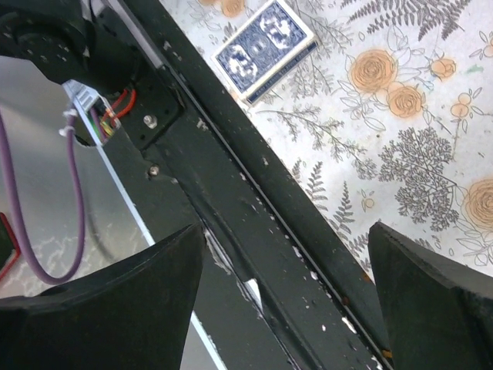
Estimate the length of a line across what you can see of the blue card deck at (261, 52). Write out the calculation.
Actual size ≈ 8.7 cm
Edge pixels: (229, 81), (299, 18)
Apparent size = √((299 - 229)² + (81 - 18)²) = 94 px
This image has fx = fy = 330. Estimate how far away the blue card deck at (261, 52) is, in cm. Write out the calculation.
Depth = focal length · actual size / apparent size = 330 · 8.7 / 94 = 30.5 cm
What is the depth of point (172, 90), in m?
0.364
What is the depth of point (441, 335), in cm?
7.9
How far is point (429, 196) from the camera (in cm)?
26.2
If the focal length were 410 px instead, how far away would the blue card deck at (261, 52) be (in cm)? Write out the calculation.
Depth = focal length · actual size / apparent size = 410 · 8.7 / 94 = 37.9 cm
